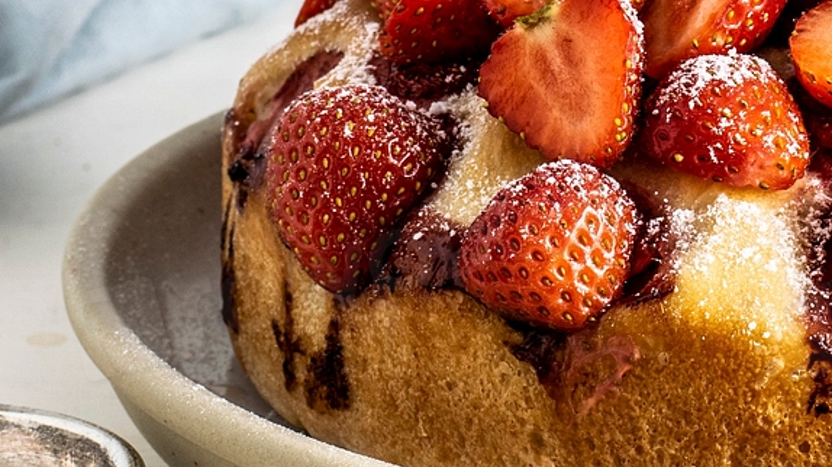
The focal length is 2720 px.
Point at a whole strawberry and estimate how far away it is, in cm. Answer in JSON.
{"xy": [348, 177], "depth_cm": 48.6}
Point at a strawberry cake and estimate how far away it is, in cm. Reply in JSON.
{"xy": [825, 164], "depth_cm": 48.3}
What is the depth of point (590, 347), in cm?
46.9
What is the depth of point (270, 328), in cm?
52.2
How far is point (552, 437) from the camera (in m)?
0.474
